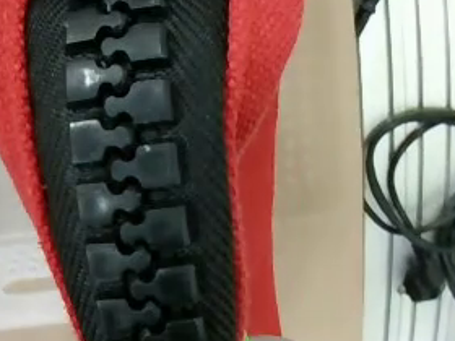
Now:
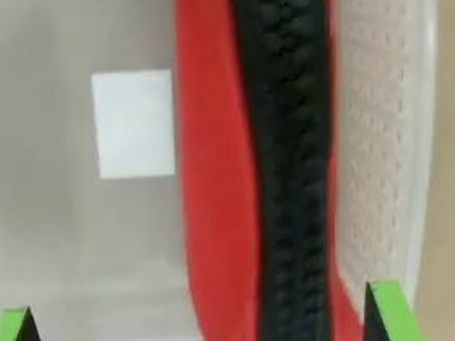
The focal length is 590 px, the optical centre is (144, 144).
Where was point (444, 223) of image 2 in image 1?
[309, 106]
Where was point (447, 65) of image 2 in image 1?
out of view
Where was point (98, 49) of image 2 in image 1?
out of view
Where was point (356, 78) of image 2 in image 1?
out of view
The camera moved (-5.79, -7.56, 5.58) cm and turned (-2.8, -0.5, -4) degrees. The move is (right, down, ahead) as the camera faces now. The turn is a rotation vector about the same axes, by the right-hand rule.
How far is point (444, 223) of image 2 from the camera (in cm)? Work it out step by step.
In image 1: (309, 106)
Lens distortion: too large to triangulate
Depth ≈ 29.1 cm
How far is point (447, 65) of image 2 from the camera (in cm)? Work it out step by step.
In image 1: out of view, so can't triangulate
Depth ≈ 26.6 cm
